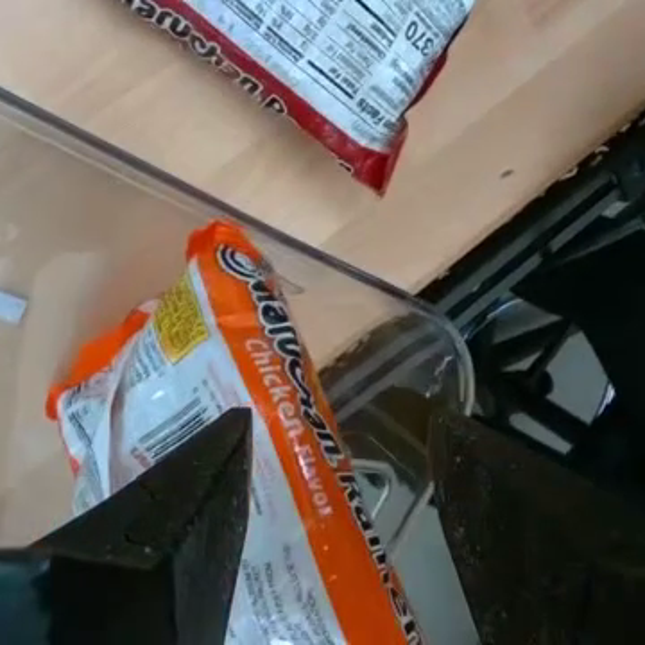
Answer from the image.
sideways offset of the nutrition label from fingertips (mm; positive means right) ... 11
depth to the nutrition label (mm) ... 184
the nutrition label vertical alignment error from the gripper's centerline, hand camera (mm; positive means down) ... -76
